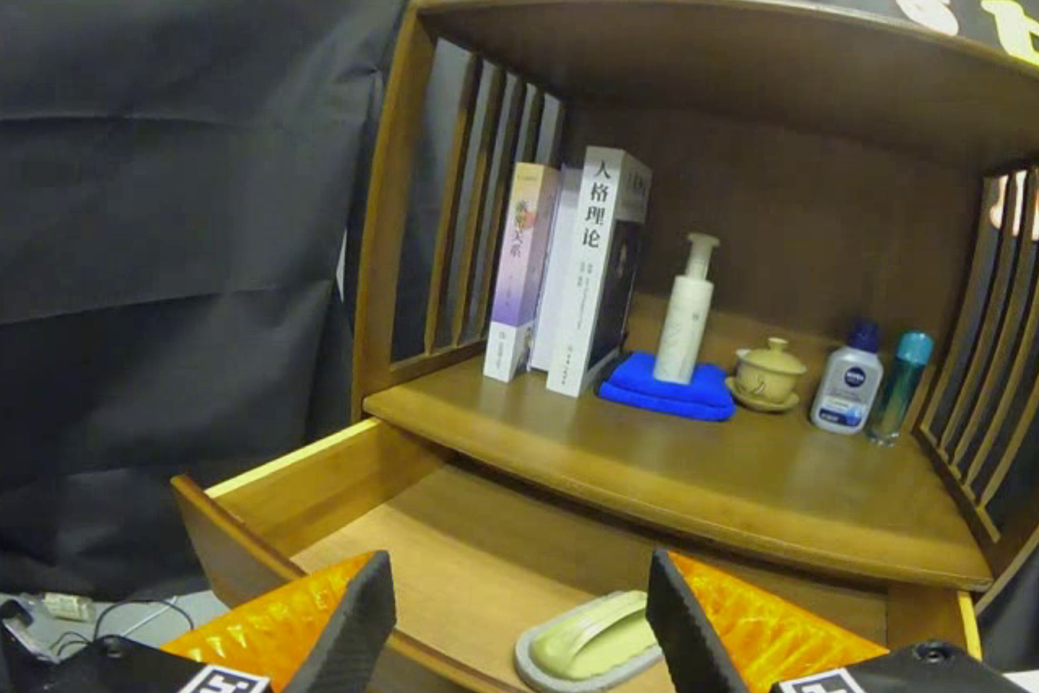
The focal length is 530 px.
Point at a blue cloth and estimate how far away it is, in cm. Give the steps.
Position in the image: (699, 400)
Edges: (609, 375), (731, 397)
Apparent size = sqrt((731 - 609)**2 + (397 - 375)**2) = 124 px
Real size ~ 12.0 cm
Distance from the camera = focal length * real size / apparent size = 530 * 12.0 / 124 = 51.3 cm
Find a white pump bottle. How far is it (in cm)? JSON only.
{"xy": [693, 292], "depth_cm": 52.7}
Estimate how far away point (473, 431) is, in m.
0.398
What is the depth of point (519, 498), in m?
0.497
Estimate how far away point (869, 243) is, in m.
0.518
